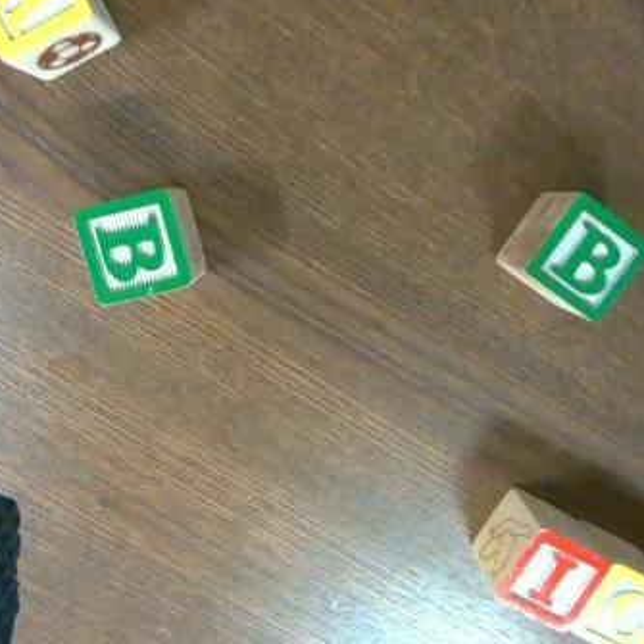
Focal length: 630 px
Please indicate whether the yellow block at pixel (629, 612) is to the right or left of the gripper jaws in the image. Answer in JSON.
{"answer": "right"}
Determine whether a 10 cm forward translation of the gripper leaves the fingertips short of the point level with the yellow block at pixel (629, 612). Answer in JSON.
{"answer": false}
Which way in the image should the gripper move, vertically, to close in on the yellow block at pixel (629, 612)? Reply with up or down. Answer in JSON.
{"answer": "down"}
